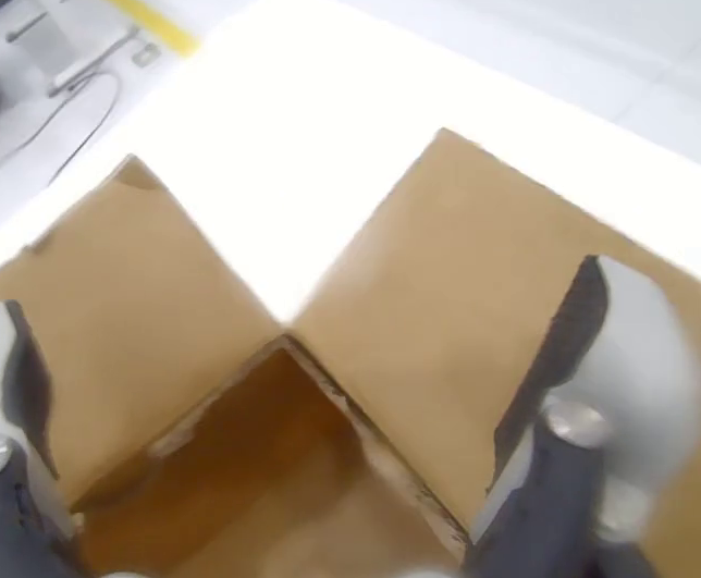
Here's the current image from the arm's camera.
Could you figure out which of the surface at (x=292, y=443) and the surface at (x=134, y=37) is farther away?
the surface at (x=134, y=37)
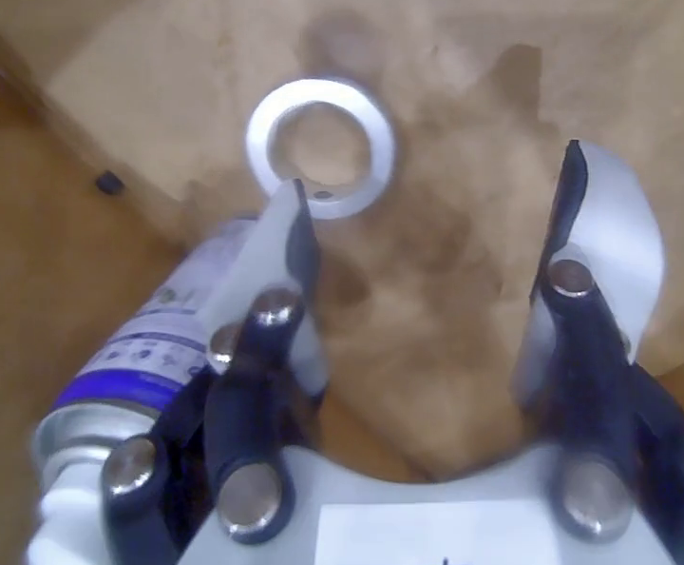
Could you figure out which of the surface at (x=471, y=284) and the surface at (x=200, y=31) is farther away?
the surface at (x=471, y=284)
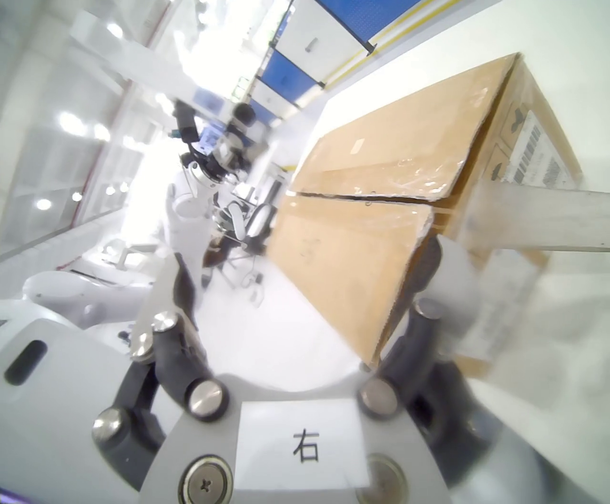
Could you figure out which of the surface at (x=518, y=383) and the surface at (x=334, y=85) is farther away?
the surface at (x=334, y=85)
